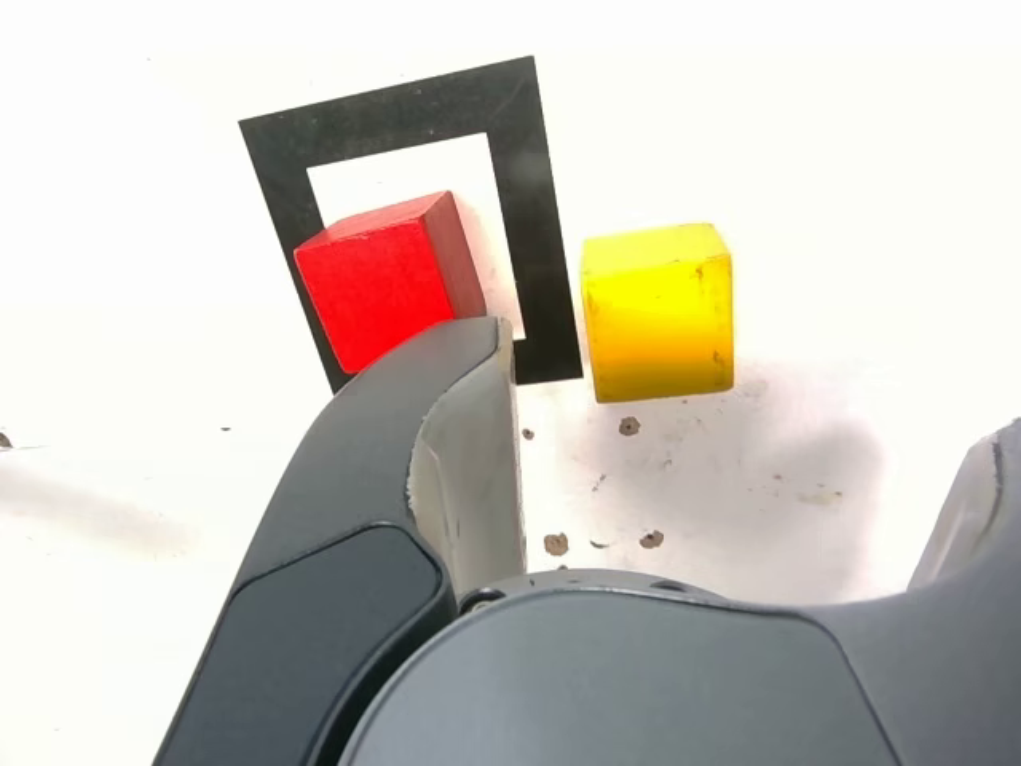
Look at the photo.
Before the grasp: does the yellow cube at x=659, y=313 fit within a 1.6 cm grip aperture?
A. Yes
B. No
B. No
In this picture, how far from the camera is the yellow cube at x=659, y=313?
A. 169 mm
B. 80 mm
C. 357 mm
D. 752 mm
A. 169 mm
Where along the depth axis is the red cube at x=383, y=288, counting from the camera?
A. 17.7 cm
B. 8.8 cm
A. 17.7 cm
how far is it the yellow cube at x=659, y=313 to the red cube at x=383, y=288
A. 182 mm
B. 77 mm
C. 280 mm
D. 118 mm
B. 77 mm
